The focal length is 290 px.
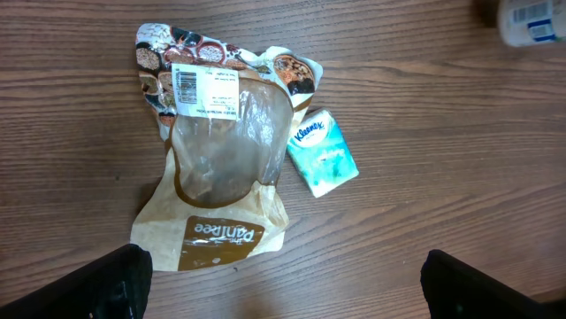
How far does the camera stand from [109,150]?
26.0cm

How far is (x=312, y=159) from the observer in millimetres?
276

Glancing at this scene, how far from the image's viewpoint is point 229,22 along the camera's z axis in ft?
0.841

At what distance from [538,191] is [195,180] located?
0.454 m

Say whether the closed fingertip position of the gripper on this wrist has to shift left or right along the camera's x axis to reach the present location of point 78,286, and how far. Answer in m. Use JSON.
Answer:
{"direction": "left", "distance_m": 0.047}

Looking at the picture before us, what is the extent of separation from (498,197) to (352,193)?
0.216m

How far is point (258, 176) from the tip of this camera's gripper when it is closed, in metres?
0.158

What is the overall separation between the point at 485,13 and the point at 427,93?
106 millimetres

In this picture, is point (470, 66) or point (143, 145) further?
point (470, 66)

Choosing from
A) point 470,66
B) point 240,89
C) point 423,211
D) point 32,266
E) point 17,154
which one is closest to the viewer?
point 240,89

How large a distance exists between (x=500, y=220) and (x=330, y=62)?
0.329 metres

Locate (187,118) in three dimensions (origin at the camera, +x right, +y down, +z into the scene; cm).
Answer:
(-7.6, -3.3, 22.5)

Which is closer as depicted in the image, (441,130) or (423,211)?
(441,130)

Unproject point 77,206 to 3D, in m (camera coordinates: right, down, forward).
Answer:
(-0.194, 0.043, 0.267)

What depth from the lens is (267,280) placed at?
1.096 ft

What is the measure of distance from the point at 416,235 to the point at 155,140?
0.327 m

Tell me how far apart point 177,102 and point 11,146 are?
0.157 meters

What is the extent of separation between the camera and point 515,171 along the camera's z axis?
0.376 m

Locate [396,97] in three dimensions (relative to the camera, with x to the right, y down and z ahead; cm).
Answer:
(12.2, -6.8, 31.1)

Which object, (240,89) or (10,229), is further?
(10,229)

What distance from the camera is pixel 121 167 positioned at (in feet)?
0.875

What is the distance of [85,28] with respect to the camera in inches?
9.19

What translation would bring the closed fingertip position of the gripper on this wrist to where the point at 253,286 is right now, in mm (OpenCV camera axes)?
(-35, 112, 237)

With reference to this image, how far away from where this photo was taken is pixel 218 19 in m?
0.254

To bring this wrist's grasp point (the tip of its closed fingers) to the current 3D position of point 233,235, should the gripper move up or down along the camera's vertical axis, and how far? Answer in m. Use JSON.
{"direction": "down", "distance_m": 0.034}

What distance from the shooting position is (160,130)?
0.806 feet

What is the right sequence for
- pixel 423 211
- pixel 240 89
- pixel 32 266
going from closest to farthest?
pixel 240 89 < pixel 32 266 < pixel 423 211
